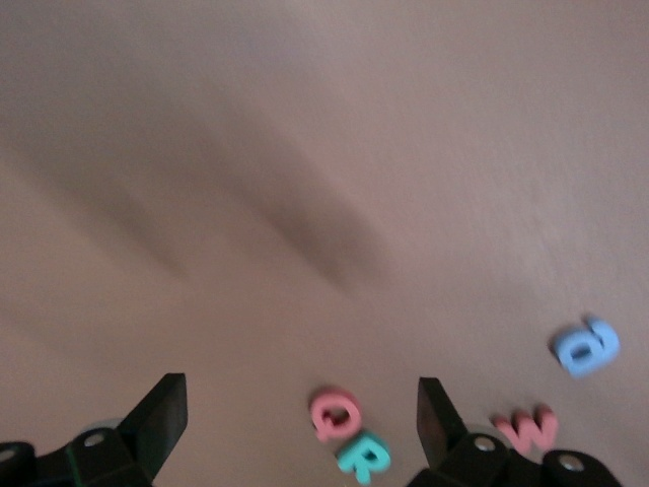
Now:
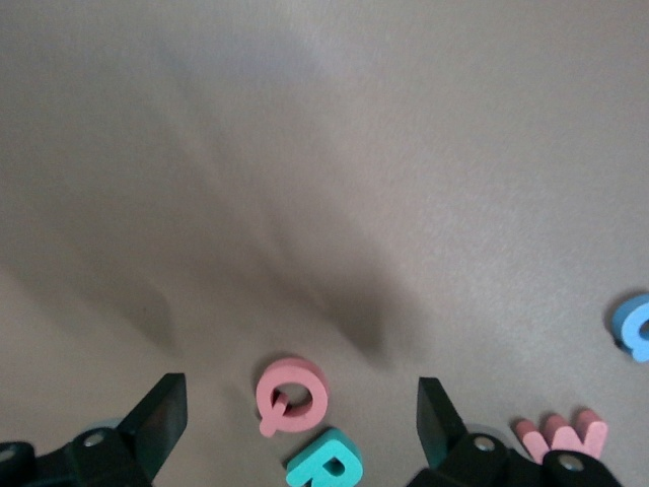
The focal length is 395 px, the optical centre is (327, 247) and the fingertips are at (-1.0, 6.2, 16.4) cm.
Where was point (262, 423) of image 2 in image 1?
[317, 433]
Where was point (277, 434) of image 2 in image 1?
[329, 439]
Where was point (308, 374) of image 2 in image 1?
[345, 399]
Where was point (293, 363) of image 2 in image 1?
[334, 392]
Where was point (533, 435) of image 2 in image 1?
[508, 428]
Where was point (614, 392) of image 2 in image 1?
[560, 397]
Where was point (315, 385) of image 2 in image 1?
[350, 406]
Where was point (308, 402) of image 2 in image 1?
[347, 418]
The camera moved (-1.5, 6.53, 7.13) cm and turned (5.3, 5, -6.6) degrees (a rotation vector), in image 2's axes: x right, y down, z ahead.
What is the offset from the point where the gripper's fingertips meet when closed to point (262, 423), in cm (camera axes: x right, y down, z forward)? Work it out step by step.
Same point in image 1: (317, 433)
Lens distortion: small
Without the rotation = (317, 433) rotated by (-5.3, -5, 6.6) degrees = (256, 477)
Shift in y = 477 - 423 = 54 px
Pixels from centre = 477 - 247 = 230 px
Depth = (focal length × move down - pixels from centre × move ahead) / shift = (395 × 6.53 - 230 × 7.13) / 54 = (2579.35 - 1639.9) / 54 = 939.45 / 54 = 17.4 cm
Right of the camera = (x - centre x) × depth / focal length = (262 - 327) × 17.4 / 395 = -2.9 cm
Down from the camera = (y - centre y) × depth / focal length = (423 - 247) × 17.4 / 395 = 7.8 cm
From the fingertips = (right, down, depth) - fingertips = (-2.9, 7.8, 17.4) - (-1.0, 6.2, 16.4) = (-1.9, 1.6, 1.0) cm
Between the fingers? maybe
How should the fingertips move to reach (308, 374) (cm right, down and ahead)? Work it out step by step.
Same point in image 1: (345, 399)
Lens distortion: small
Without the rotation = (345, 399) rotated by (-5.3, -5, 6.6) degrees = (290, 442)
Shift in y = 442 - 374 = 68 px
Pixels from centre = 442 - 247 = 195 px
Depth = (focal length × move down - pixels from centre × move ahead) / shift = (395 × 6.53 - 195 × 7.13) / 68 = (2579.35 - 1390.35) / 68 = 1189 / 68 = 17.5 cm
Right of the camera = (x - centre x) × depth / focal length = (308 - 327) × 17.5 / 395 = -0.8 cm
Down from the camera = (y - centre y) × depth / focal length = (374 - 247) × 17.5 / 395 = 5.6 cm
From the fingertips = (right, down, depth) - fingertips = (-0.8, 5.6, 17.5) - (-1.0, 6.2, 16.4) = (0.2, -0.6, 1.1) cm
Between the fingers? maybe
